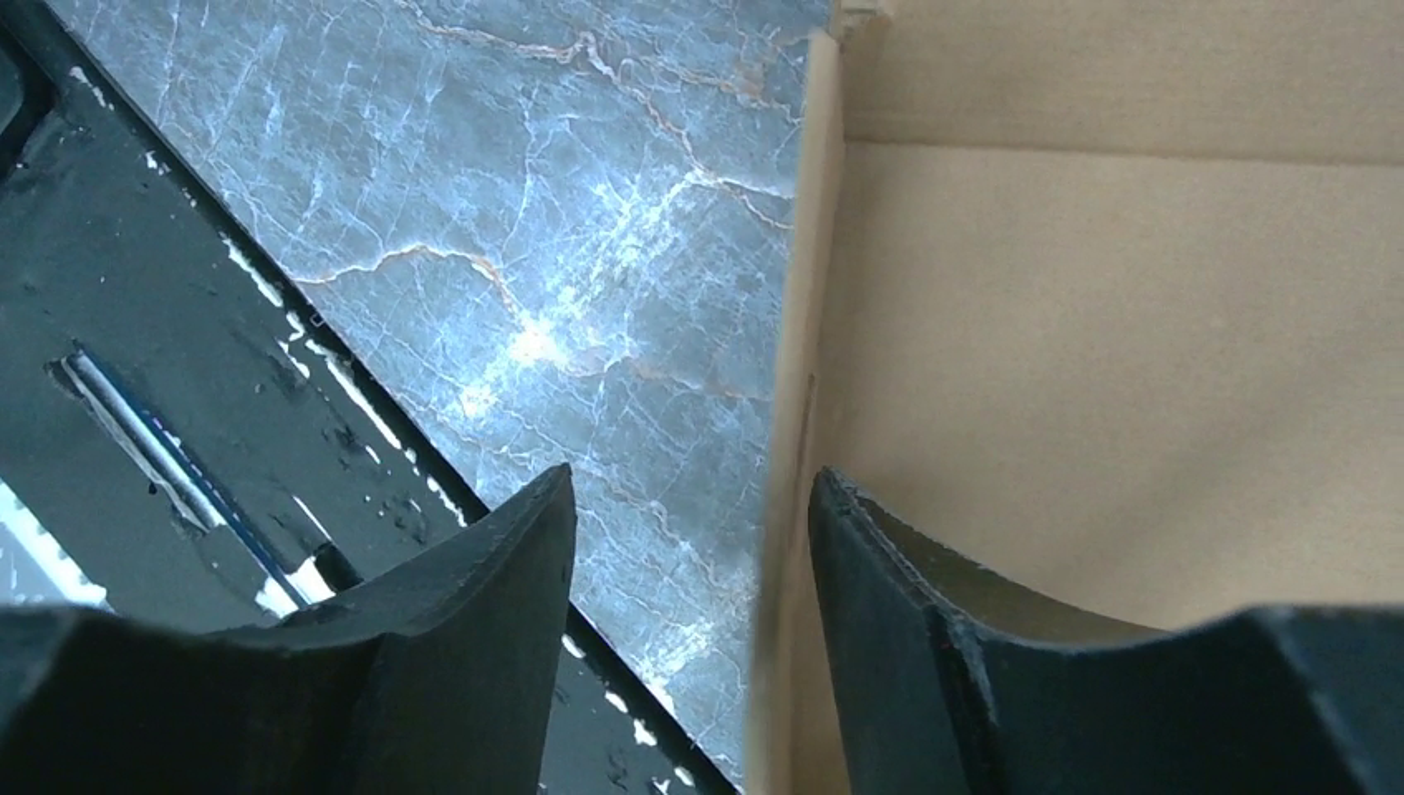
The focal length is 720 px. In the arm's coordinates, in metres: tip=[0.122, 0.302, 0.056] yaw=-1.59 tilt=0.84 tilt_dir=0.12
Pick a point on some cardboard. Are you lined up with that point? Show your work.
Cardboard: pixel (1090, 368)
Where the gripper would land if lowered straight down: (720, 449)
Offset right in the image ≈ 0.092 m
Offset up in the image ≈ 0.023 m
Image right, in the arm's axes = (cos(yaw), sin(yaw)) = (cos(-1.59), sin(-1.59)) = (-0.019, -1.000)
Image up, in the arm's axes = (-sin(yaw), cos(yaw)) = (1.000, -0.019)
Move = offset right × image right + offset up × image up = 0.092 × (-0.019, -1.000) + 0.023 × (1.000, -0.019) = (0.021, -0.092) m
New position = tip + move = (0.122, 0.302) + (0.021, -0.092) = (0.143, 0.210) m
Length of the move = √(0.021² + (-0.092)²) = 0.094 m
Lined up (within 0.02 m)? 0.094 ≥ 0.02, so no
